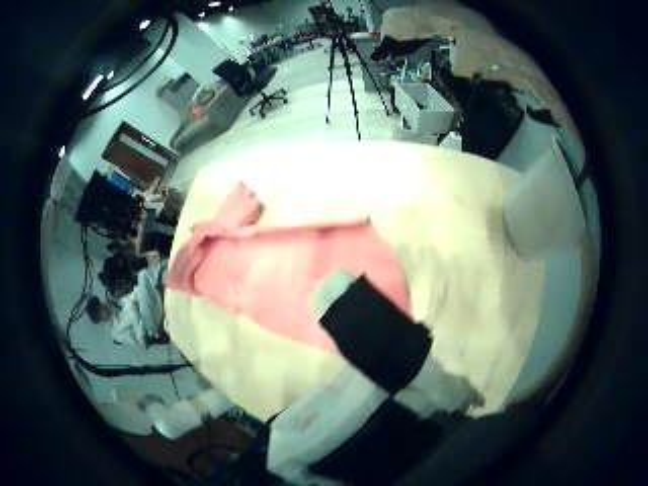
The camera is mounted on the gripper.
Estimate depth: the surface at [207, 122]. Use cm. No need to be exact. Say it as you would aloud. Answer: One hundred eighty-four centimetres.
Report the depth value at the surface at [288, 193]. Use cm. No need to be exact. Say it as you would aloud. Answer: Thirty-four centimetres.
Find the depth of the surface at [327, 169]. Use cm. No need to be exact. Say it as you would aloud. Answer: Thirty-two centimetres.
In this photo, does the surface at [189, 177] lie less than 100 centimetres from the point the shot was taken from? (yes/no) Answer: No.
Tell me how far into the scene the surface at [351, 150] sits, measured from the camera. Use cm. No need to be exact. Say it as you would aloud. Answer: Thirty-two centimetres.
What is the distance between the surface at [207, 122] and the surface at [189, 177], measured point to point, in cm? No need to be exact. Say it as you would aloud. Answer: One hundred seven centimetres.
